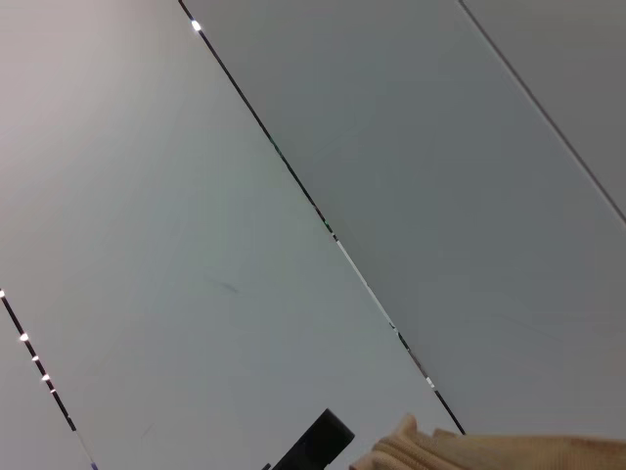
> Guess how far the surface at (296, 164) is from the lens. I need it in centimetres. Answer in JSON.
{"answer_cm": 84.5}
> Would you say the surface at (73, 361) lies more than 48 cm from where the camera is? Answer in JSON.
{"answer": true}
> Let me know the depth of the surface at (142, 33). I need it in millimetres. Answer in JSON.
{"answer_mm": 866}
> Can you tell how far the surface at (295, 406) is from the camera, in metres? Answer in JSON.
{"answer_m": 0.762}
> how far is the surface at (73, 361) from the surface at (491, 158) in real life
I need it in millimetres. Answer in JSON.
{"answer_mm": 524}
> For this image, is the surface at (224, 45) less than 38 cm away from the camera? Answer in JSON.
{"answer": false}
